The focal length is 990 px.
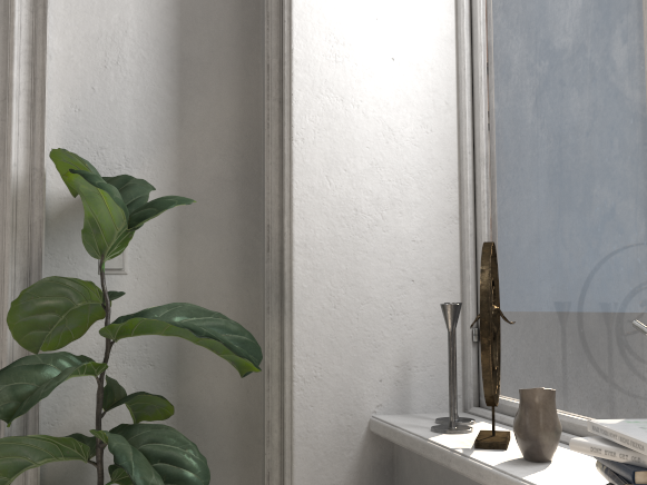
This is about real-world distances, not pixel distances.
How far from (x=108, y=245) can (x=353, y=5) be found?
2.95 feet

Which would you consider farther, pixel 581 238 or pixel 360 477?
pixel 360 477

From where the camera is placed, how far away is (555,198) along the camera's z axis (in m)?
2.24

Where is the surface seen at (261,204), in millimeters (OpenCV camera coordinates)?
(-182, -112, 2871)

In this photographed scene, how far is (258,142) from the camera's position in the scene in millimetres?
2877

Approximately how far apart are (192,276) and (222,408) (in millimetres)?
384

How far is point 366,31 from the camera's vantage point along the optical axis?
259 centimetres

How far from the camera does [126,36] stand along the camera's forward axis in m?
2.79

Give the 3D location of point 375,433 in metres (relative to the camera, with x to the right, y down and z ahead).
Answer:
(0.13, 0.48, 2.52)

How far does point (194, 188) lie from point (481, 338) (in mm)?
1151

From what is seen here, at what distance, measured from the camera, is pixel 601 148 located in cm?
205

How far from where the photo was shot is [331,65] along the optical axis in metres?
2.56

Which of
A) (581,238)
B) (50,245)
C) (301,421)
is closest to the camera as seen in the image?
(581,238)

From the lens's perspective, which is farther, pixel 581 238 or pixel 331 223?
pixel 331 223

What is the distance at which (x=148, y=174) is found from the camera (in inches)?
110

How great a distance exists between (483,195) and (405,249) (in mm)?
246

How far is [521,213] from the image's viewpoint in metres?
2.40

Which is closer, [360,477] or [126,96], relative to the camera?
[360,477]

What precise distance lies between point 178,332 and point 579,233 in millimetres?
951

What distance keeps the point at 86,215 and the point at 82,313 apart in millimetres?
371

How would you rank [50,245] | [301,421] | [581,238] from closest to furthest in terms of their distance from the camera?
1. [581,238]
2. [301,421]
3. [50,245]

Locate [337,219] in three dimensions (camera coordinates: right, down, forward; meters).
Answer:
(0.04, -0.06, 2.55)

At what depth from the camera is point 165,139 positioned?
2805 mm
